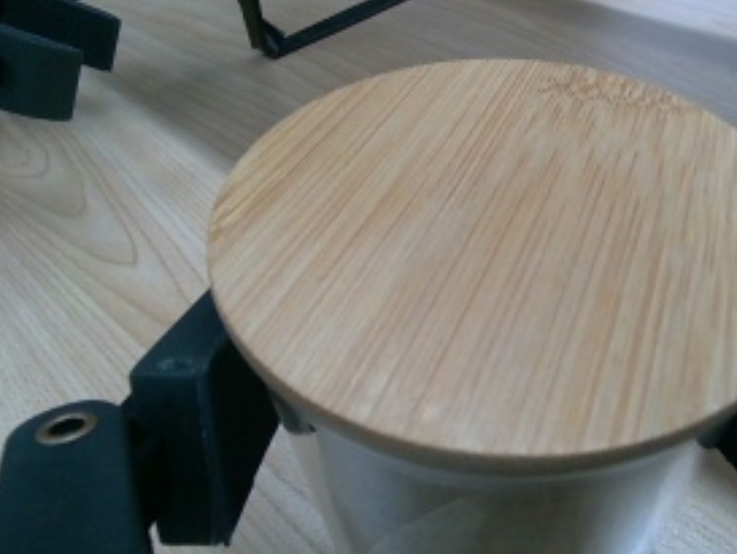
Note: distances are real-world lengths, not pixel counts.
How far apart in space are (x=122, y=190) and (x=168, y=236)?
38mm

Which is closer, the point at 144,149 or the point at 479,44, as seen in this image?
the point at 144,149

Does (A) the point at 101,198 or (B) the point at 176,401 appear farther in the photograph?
(A) the point at 101,198

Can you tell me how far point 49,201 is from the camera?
0.228 metres

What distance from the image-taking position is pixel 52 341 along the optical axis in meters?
0.177

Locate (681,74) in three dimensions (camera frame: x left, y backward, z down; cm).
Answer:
(-13.9, -24.5, -9.0)

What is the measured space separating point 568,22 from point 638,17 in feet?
0.123

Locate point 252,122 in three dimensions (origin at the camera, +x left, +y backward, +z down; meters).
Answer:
(0.048, -0.253, -0.065)

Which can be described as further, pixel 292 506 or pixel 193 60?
pixel 193 60

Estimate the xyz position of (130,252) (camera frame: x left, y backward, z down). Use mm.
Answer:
(77, -202, -8)

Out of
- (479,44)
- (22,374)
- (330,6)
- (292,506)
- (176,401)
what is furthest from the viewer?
(330,6)

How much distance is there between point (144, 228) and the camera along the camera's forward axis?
8.29 inches

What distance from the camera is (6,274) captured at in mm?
201

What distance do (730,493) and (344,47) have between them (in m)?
0.258

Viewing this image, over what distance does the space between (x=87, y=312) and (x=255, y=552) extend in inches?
3.76

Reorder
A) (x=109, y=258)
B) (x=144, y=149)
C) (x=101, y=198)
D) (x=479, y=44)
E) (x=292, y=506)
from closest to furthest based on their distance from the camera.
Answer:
1. (x=292, y=506)
2. (x=109, y=258)
3. (x=101, y=198)
4. (x=144, y=149)
5. (x=479, y=44)

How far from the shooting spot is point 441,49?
0.285 m

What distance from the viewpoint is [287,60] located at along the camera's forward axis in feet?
0.958

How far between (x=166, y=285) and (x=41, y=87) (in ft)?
0.229

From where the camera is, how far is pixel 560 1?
1.032 feet

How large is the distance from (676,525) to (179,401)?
10.5cm

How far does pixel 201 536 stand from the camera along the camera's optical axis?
0.072 metres

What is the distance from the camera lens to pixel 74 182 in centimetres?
23.6
